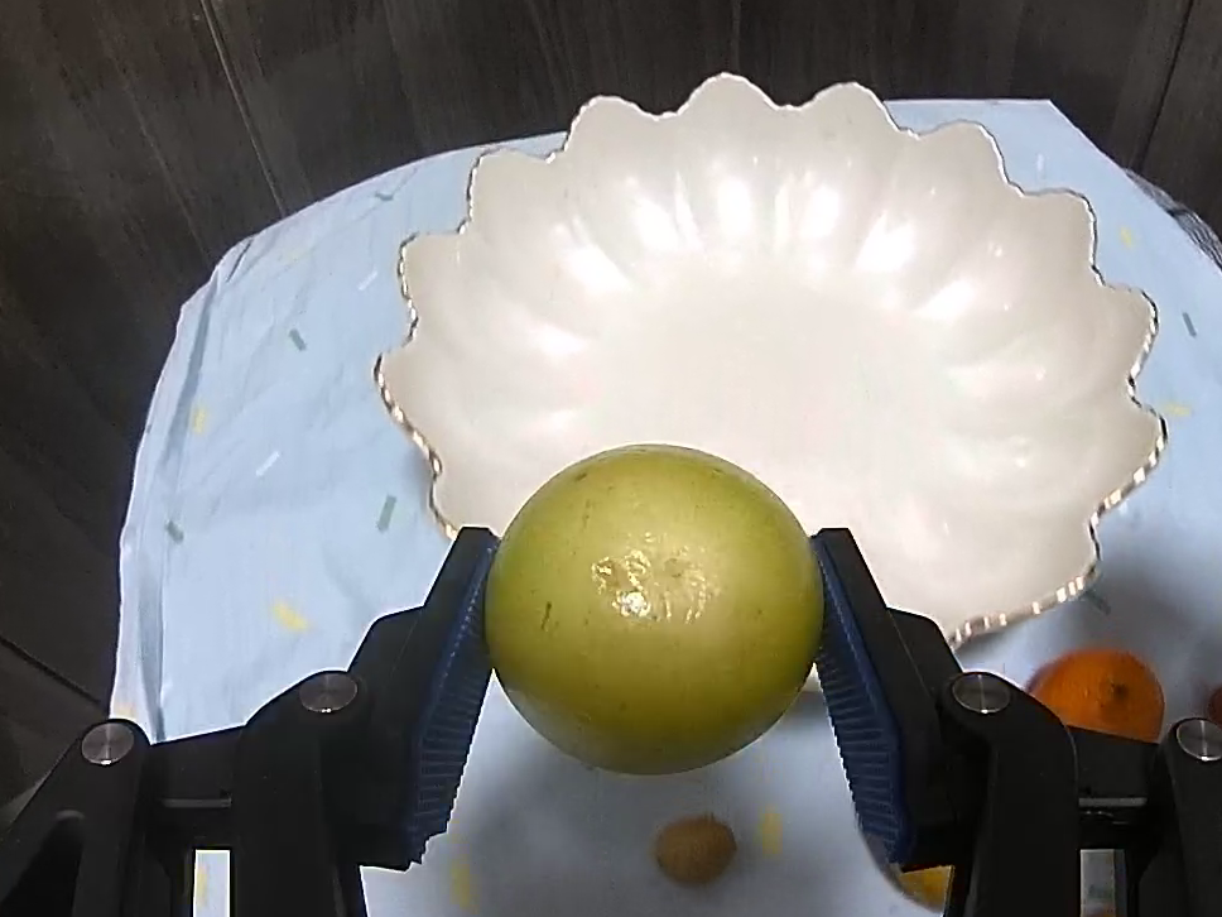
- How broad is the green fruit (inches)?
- 1.6 in.
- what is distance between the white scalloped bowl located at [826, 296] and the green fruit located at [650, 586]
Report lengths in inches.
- 11.0 in.
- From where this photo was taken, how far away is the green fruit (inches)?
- 3.3 in.
